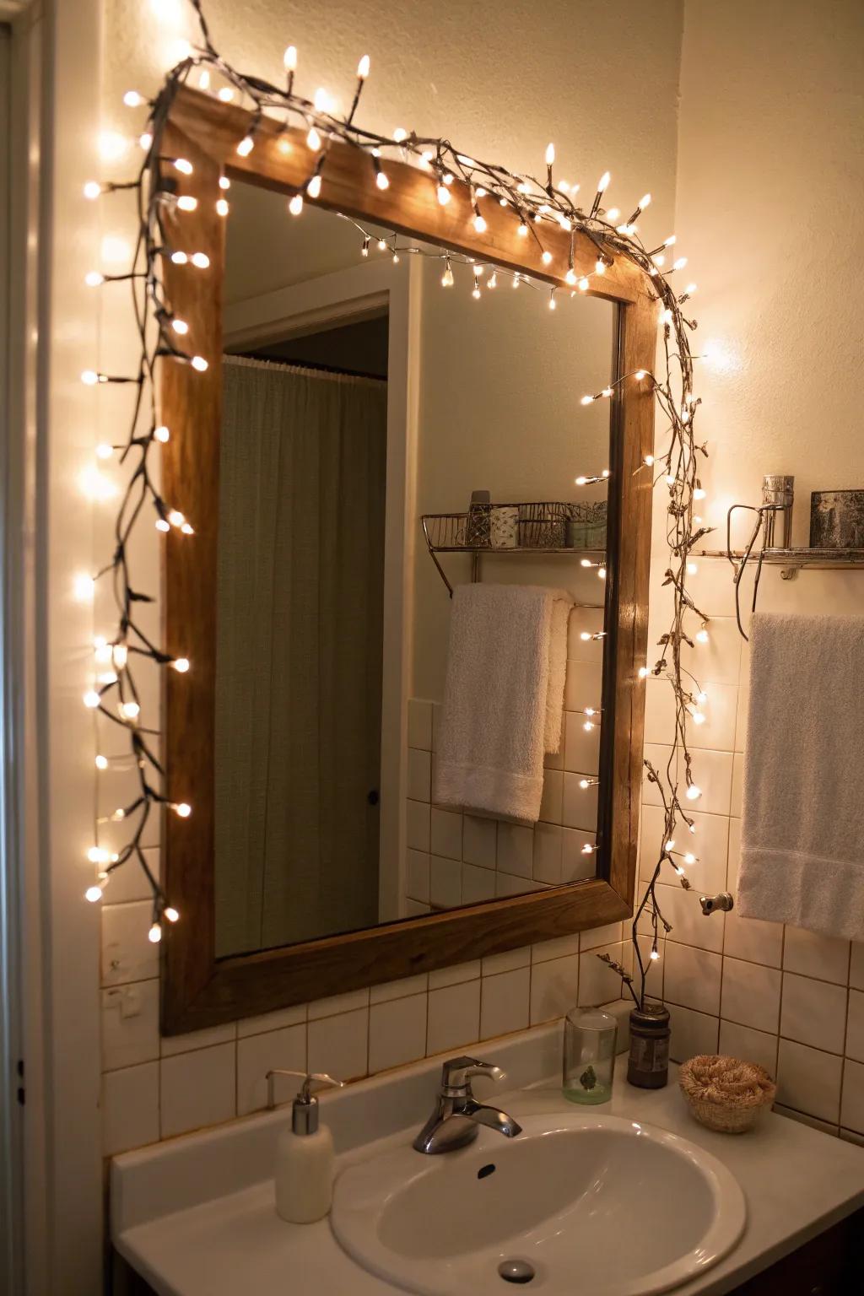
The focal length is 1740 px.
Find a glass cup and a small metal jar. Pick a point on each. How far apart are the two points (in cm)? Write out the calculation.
Glass cup: at (588, 1055), depth ≈ 211.3 cm
Small metal jar: at (649, 1046), depth ≈ 216.6 cm
Difference in the image plane ≈ 8.1 cm
Depth difference = 216.6 - 211.3 = 5.3 cm
Total distance = √(difference in the image plane² + depth difference²) = √(8.1² + 5.3²) = 9.7 cm
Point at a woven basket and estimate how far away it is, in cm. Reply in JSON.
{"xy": [726, 1092], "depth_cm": 206.2}
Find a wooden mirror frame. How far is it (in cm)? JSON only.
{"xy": [193, 580], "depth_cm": 181.2}
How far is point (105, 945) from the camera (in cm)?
178.9
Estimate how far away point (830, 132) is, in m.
2.083
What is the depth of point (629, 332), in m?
2.199
